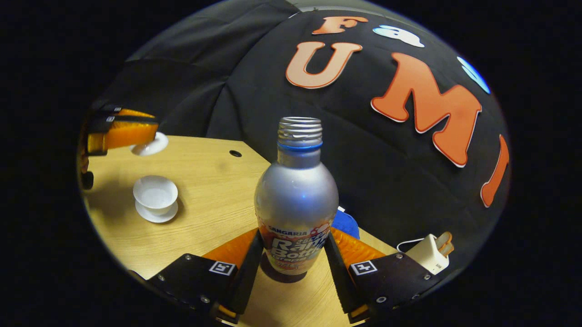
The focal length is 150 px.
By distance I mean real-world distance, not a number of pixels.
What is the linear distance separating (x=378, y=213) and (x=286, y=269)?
1.198 feet

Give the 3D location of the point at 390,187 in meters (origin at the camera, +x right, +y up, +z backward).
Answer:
(0.270, -0.063, -0.331)

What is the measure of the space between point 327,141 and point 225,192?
326 millimetres

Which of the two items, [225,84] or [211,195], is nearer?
[211,195]

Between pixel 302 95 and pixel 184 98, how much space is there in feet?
2.12

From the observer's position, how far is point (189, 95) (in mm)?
536

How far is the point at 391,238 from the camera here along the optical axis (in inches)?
13.37

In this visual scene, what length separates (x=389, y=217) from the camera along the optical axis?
1.114 feet

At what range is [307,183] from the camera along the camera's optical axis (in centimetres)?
7.8

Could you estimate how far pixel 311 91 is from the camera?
42.7cm

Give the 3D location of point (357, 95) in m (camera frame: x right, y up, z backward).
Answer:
(0.187, 0.234, -0.341)

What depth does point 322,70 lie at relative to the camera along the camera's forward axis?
1.268 feet

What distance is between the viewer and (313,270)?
20.4 cm

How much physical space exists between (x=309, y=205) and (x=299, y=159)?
0.095 ft

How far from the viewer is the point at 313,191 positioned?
77 millimetres

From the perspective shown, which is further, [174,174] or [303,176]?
[174,174]

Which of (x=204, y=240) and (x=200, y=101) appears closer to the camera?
(x=204, y=240)

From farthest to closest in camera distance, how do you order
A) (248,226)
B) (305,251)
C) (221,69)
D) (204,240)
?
(221,69)
(248,226)
(204,240)
(305,251)

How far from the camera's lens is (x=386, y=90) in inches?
11.18

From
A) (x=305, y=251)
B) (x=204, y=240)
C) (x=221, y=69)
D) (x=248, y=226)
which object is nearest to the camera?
(x=305, y=251)

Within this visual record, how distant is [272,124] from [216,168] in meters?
0.30

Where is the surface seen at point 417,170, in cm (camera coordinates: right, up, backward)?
(32.5, -0.9, -27.6)

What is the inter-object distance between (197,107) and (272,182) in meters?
0.79
